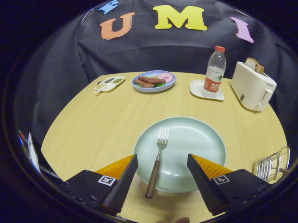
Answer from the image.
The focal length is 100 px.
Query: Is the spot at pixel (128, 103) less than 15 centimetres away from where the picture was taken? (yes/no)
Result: No.
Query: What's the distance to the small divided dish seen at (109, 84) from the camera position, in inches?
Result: I'd say 19.6 inches.
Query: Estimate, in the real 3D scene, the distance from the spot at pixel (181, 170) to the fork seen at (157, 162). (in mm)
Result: They're about 56 millimetres apart.
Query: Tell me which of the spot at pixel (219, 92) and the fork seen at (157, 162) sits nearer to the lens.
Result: The closer one is the fork seen at (157, 162).
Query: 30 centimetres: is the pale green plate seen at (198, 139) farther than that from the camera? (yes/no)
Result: No.
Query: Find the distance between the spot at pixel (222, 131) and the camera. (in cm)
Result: That's 21.5 centimetres.
